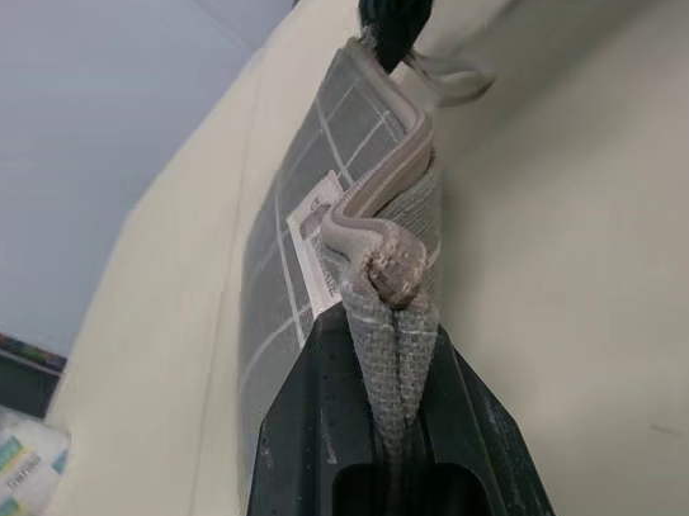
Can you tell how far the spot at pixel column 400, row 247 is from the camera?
7.1 cm
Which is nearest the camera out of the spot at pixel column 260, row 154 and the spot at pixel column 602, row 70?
The spot at pixel column 602, row 70
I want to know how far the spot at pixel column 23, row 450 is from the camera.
40.9 cm
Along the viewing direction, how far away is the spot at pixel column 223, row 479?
22.0 cm
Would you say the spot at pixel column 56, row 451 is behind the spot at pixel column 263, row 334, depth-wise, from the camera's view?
Yes
